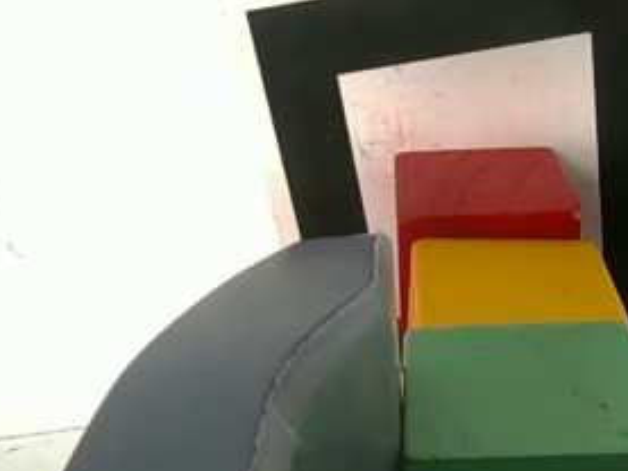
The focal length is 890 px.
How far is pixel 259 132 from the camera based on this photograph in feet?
0.744

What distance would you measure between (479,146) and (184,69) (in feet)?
0.245

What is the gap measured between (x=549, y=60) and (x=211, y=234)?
9.7cm

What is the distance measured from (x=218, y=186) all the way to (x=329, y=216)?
1.16 inches

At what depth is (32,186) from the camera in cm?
23.8

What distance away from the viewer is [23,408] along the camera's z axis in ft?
0.883

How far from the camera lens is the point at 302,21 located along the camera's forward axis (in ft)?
0.703

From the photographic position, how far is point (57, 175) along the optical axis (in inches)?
9.29

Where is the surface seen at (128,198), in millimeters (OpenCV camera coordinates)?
(-48, -9, 237)

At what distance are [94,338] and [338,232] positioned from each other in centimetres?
7.8

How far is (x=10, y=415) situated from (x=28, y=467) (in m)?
0.020

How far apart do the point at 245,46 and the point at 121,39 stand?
0.029 meters

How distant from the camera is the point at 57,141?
23.2cm

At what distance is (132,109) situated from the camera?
0.744 feet

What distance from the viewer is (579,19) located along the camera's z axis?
20.9 cm

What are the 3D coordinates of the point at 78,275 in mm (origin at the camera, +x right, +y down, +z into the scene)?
(-64, 11, 248)

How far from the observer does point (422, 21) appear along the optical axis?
0.212m

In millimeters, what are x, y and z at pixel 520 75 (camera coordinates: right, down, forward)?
(50, -38, 216)
